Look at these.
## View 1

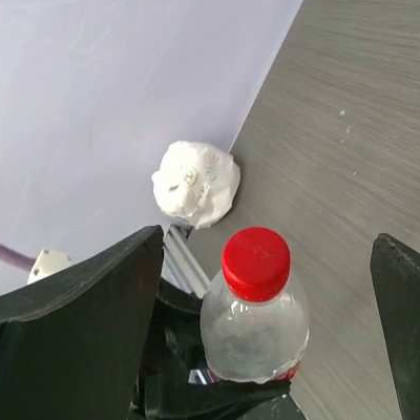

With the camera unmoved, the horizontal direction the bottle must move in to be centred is left.
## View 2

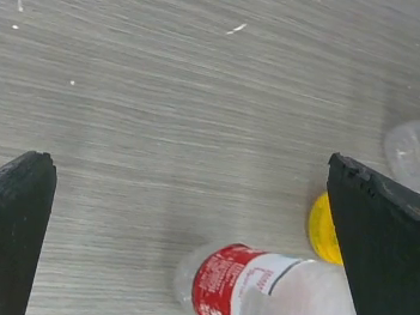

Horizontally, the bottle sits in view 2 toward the right.
